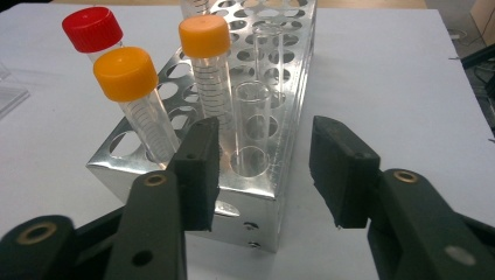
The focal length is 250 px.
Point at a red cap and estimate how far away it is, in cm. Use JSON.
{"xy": [91, 28], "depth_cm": 10.2}
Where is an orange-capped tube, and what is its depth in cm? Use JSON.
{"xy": [203, 29], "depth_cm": 10.0}
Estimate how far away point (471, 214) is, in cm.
16.9
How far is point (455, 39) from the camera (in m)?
1.534
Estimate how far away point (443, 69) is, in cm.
27.3
